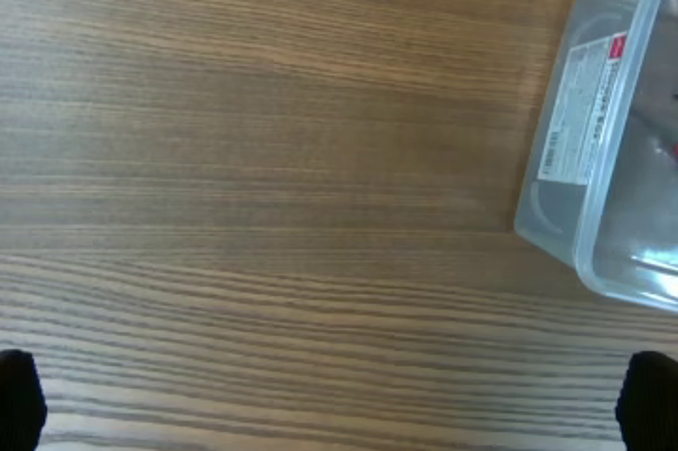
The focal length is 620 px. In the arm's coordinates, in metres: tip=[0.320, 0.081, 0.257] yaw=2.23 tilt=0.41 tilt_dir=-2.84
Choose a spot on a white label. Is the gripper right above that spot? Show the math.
White label: pixel (592, 61)
Spot straight below the gripper: (265, 189)
Error right in the image ≈ 0.173 m
Error up in the image ≈ 0.075 m
Image right, in the arm's axes = (cos(yaw), sin(yaw)) = (cos(2.23), sin(2.23)) = (-0.612, 0.790)
Image up, in the arm's axes = (-sin(yaw), cos(yaw)) = (-0.790, -0.612)
Move = error right * image right + error up * image up = 0.173 * (-0.612, 0.790) + 0.075 * (-0.790, -0.612) = (-0.165, 0.091) m
New position = tip + move = (0.320, 0.081) + (-0.165, 0.091) = (0.155, 0.172) m
Distance to move = sqrt((-0.165)^2 + 0.091^2) = 0.188 m
Lined up (within 0.02 m)? 0.188 >= 0.02, so no
